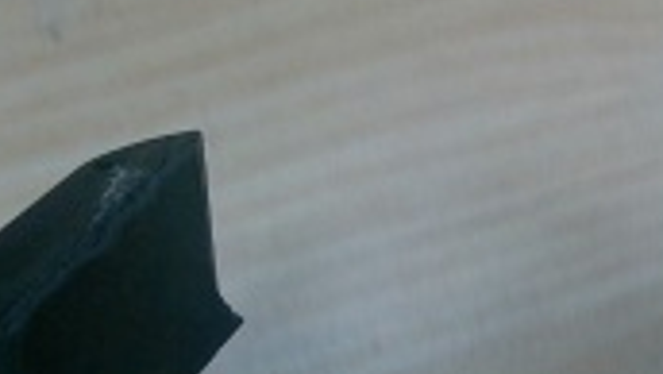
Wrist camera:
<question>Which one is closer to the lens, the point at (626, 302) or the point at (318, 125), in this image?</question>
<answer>I'd say the point at (626, 302).</answer>
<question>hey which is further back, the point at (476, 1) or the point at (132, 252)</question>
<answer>It would be the point at (476, 1).</answer>
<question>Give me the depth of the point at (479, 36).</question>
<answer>Roughly 15.7 centimeters.</answer>
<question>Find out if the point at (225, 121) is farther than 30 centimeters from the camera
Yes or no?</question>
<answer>no</answer>
